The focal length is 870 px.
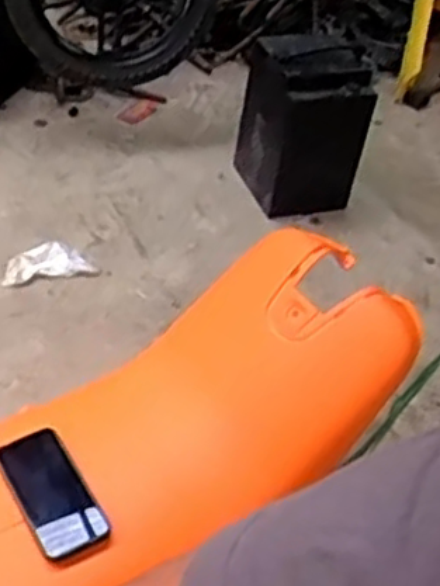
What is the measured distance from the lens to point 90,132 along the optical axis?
66.95 inches

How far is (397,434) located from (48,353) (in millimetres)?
512

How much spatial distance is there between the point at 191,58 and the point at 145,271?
25.91 inches

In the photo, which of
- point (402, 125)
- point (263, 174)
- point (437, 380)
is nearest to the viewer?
point (437, 380)

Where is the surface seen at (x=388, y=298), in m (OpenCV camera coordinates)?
(0.194, 0.006, 1.042)

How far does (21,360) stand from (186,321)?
284 mm

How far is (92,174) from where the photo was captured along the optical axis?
5.244ft

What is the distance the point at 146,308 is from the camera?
136.2 cm

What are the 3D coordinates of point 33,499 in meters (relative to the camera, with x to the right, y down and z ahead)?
(-0.221, 0.244, 1.011)

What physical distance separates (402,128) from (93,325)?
820 millimetres

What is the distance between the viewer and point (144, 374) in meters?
1.10

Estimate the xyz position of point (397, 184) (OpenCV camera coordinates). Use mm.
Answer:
(328, -204, 1676)

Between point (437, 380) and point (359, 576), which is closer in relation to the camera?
point (359, 576)

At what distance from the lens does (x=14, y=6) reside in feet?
4.78

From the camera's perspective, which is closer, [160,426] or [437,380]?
[160,426]

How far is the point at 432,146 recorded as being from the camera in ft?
5.79

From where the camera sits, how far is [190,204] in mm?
1565

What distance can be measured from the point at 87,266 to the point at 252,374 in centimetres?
44.7

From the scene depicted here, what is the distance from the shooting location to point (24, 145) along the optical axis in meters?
1.63

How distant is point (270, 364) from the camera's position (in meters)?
1.08

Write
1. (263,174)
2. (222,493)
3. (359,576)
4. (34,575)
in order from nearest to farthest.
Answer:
(359,576) → (34,575) → (222,493) → (263,174)

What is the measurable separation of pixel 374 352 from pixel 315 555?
76.7 cm

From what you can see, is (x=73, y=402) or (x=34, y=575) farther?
(x=73, y=402)
